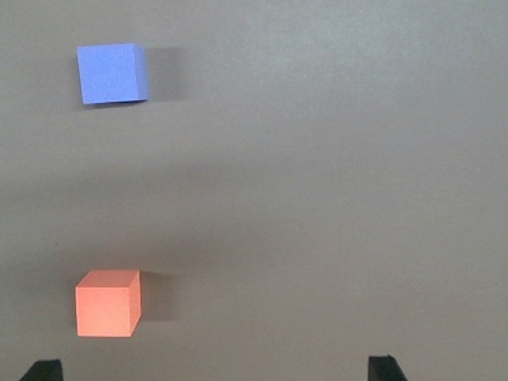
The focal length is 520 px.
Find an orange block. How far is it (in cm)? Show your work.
Position in the image: (107, 301)
Edges: (75, 304), (142, 304)
Size in pixels = 142 - 75 = 67 px
True size ≈ 7.8 cm
Depth = focal length × true size / size in pixels = 520 × 7.8 / 67 = 60.5 cm
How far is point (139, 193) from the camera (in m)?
0.625
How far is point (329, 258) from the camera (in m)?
0.639
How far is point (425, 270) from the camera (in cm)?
64.1
